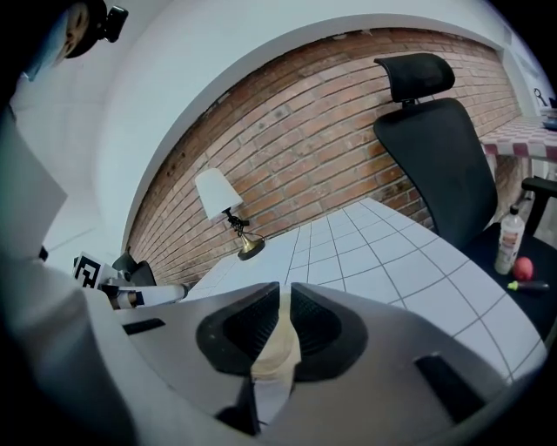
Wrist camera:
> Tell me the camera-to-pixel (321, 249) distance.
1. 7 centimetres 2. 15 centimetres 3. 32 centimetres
3
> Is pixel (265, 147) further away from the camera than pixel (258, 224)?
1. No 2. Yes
1
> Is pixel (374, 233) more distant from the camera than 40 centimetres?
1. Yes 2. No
2
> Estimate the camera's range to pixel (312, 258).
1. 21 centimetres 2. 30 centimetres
2
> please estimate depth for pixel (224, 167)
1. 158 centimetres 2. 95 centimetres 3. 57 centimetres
3
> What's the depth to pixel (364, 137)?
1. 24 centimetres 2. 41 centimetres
2
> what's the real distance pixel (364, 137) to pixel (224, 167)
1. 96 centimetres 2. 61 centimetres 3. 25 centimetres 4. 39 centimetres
2
